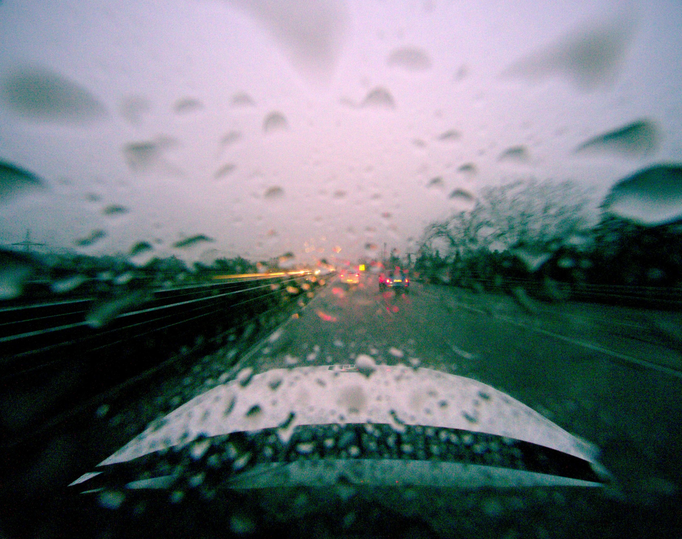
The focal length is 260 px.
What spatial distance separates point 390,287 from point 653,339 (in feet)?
35.2

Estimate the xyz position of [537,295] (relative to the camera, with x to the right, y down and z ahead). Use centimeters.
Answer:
(1058, 150, 1405)

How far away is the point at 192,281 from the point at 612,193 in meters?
49.0

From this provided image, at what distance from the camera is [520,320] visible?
738cm

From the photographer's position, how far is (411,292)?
15380 millimetres

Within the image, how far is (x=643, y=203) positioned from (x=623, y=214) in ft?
9.26

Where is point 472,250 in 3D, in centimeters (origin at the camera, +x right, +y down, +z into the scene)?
(1562, -214, 3155)

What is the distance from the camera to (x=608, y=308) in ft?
30.6

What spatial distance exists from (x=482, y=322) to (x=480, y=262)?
21.2m

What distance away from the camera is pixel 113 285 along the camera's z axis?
57.7ft

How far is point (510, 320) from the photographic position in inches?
291

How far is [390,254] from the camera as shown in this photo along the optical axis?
1560 centimetres

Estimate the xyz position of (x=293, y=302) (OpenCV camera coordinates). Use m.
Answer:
(-2.46, 1.62, 11.98)

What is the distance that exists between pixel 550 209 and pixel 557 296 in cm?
1618

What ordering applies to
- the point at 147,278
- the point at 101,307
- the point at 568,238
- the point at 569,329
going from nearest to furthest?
the point at 101,307
the point at 569,329
the point at 147,278
the point at 568,238

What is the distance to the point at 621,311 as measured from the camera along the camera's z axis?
28.9 feet

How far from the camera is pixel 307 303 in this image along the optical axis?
11435 millimetres

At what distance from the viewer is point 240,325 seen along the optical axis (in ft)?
21.6

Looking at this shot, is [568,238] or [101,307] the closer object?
[101,307]

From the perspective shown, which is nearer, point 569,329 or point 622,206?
point 569,329

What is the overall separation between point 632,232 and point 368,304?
21.3m

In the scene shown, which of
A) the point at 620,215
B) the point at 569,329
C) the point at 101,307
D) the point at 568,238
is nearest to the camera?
the point at 101,307

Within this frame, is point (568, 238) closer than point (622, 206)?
Yes
